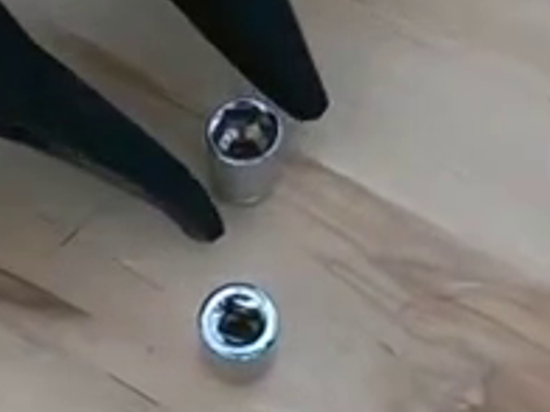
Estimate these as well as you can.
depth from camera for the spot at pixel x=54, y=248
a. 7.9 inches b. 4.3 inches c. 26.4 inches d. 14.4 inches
a
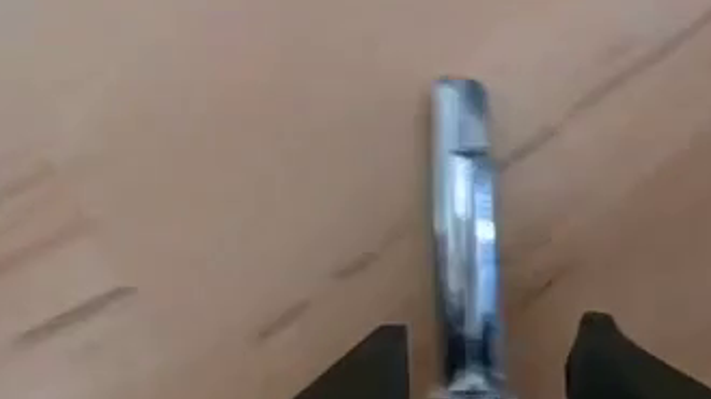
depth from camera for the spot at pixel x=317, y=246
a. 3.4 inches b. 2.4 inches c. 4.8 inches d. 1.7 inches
c
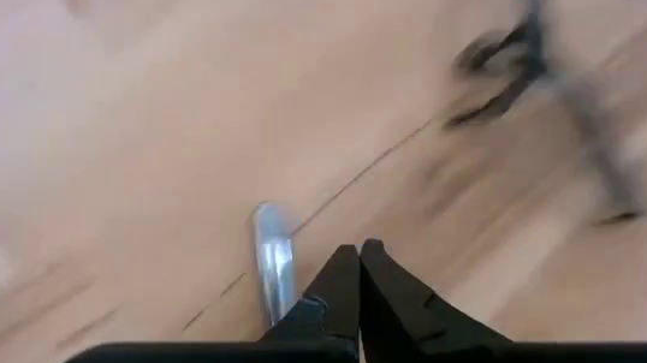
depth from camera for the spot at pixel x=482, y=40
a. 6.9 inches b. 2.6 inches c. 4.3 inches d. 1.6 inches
a
